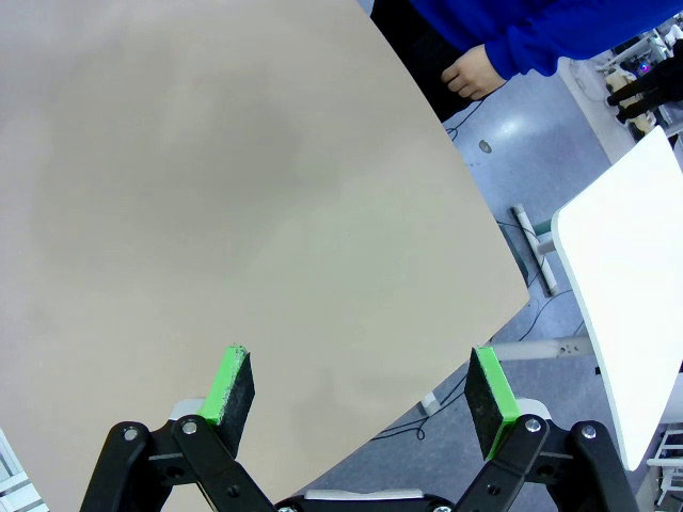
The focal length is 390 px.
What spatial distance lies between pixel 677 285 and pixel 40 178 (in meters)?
1.340

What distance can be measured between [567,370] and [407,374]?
1.781 meters

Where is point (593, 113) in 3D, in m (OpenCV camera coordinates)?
(2.134, -1.324, 2.645)

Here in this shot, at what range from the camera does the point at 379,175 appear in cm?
42.2

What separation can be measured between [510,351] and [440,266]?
1.978 feet

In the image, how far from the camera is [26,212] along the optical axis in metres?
0.265

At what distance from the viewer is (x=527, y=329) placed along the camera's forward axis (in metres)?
1.717

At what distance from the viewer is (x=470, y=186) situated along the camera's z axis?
18.78 inches

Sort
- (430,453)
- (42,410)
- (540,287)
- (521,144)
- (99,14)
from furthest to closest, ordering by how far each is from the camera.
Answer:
(521,144)
(540,287)
(430,453)
(99,14)
(42,410)

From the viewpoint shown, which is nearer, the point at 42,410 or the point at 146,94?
the point at 42,410

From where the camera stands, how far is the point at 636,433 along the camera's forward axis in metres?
0.583

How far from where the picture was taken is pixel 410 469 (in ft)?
4.272

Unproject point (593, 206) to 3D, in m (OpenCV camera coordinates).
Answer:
(0.484, -0.120, 0.638)

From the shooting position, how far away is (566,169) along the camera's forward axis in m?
2.220

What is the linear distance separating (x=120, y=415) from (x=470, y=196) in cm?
45.4

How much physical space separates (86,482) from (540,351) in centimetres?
88.4

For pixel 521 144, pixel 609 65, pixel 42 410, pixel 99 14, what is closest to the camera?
pixel 42 410

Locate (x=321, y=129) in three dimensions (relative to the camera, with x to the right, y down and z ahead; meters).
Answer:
(-0.024, -0.152, 0.406)

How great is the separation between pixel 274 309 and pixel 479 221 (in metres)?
0.282

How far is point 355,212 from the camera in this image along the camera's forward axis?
0.399 meters

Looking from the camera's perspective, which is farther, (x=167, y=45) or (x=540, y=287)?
(x=540, y=287)

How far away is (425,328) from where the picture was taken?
1.322 feet

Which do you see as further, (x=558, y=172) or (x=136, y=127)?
(x=558, y=172)
